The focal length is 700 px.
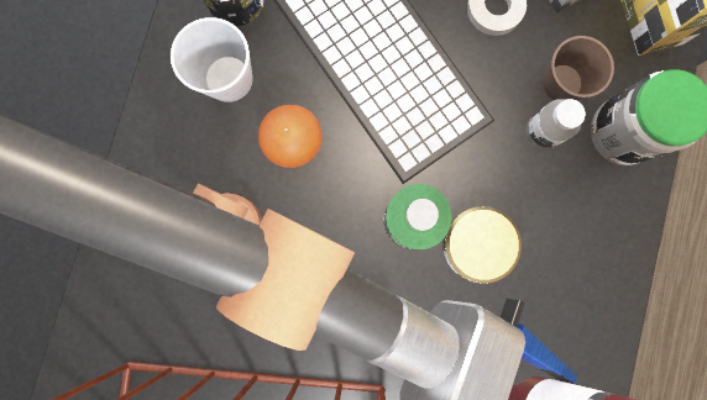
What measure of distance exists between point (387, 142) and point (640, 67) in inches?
12.68

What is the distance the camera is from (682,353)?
108.0 cm

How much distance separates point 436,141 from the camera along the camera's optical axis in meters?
0.80

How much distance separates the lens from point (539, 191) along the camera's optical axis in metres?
0.81

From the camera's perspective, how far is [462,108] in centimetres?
79.7

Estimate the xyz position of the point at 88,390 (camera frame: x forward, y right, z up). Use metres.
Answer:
(0.799, -0.288, -0.208)

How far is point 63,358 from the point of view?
0.80 meters

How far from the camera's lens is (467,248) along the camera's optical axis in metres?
0.77

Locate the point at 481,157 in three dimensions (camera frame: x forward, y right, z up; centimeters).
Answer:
(81.0, 15.0, 5.0)

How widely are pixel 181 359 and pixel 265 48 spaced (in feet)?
1.20

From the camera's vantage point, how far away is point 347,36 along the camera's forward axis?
2.651 ft

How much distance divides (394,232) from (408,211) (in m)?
0.04

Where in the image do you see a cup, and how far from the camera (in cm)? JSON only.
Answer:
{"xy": [579, 69], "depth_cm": 80.4}

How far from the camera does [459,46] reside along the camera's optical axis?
0.82m
